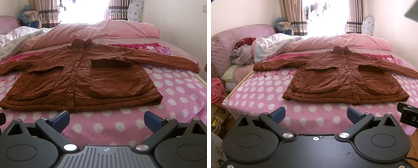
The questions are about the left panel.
The depth of the point at (49, 16) exceeds that of the point at (176, 37) by 64.2 centimeters.
From the viewpoint of this photo, the blanket at pixel (179, 88) is 41.1 centimeters away.
The point at (144, 135) sits 27.9 centimeters from the camera.
